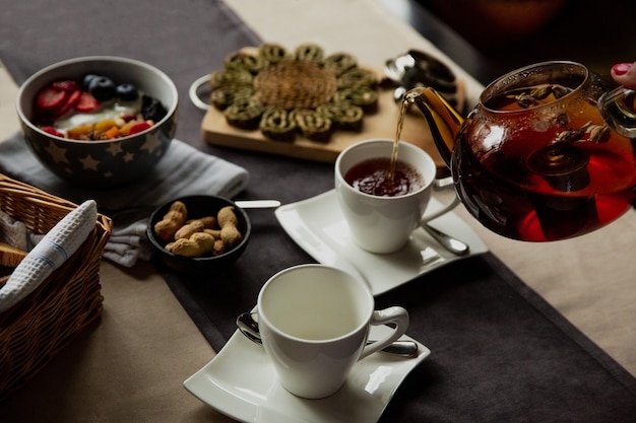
which is nearer, the teaspoon located at (253, 335) or the bowl with star pattern located at (98, 119)
Answer in a sentence. -> When the teaspoon located at (253, 335) and the bowl with star pattern located at (98, 119) are compared by distance to the camera, the closer is the teaspoon.
How far does the small black bowl located at (194, 213) lie from the point of view of this shot? Answer in a sentence. -> The estimated depth of the small black bowl located at (194, 213) from the camera is 104.4 cm.
Depth reading at the peanut located at (192, 245)? Answer in a sentence. -> From the viewpoint of this photo, the peanut located at (192, 245) is 98.0 cm away.
What's the camera's distance to pixel (163, 20)? Tell me briefly. -> Pixel (163, 20) is at a depth of 135.5 cm.
whether pixel (463, 342) is farther from the viewer than pixel (278, 164) -> No
